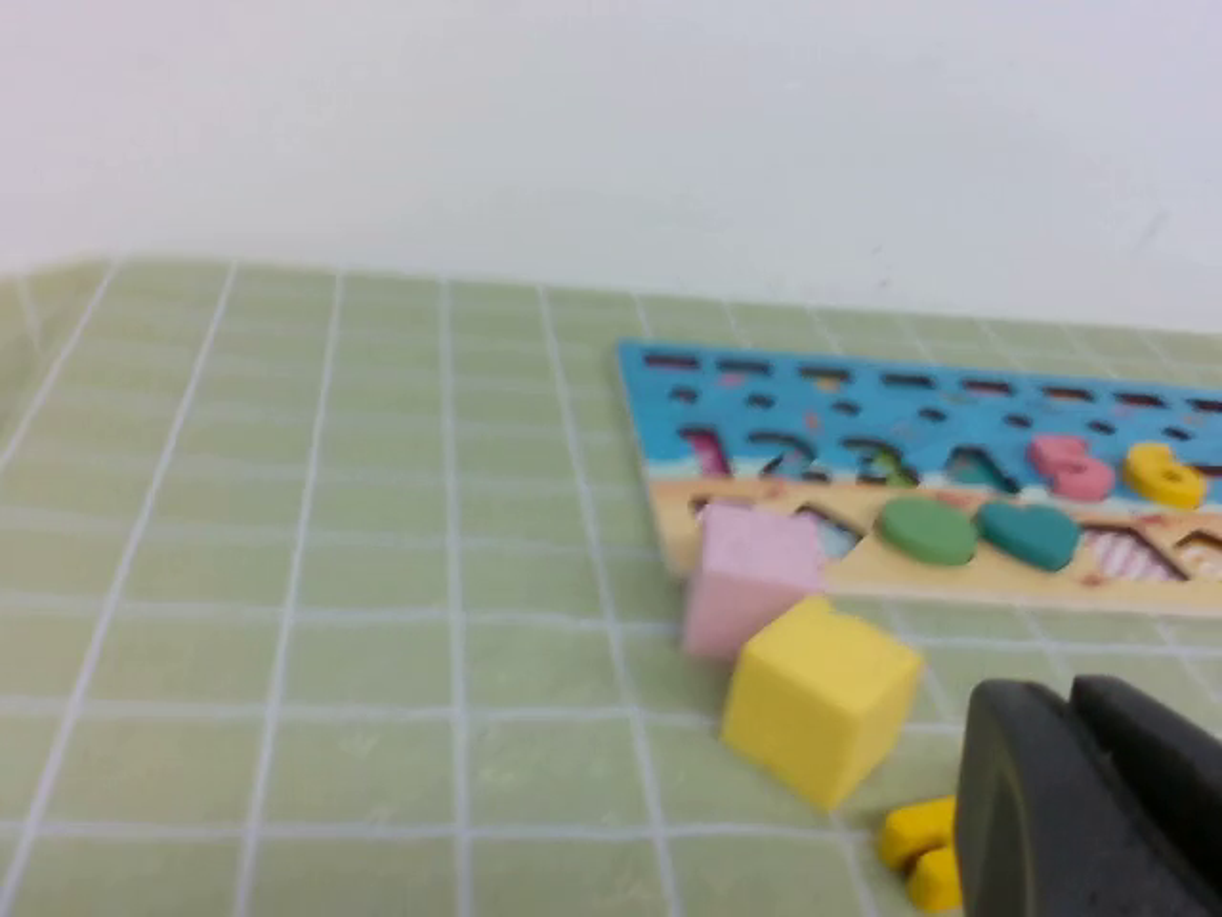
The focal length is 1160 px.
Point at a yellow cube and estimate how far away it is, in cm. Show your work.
Location: (825, 682)
Edge pixels: (769, 770), (867, 624)
Apparent span = sqrt((867 - 769)**2 + (770 - 624)**2) = 176 px
Physical span ~ 4.9 cm
Depth = focal length * physical span / apparent span = 1160 * 4.9 / 176 = 32.3 cm
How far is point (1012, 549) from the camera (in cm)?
43.6
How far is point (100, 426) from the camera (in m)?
0.434
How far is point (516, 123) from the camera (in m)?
0.593
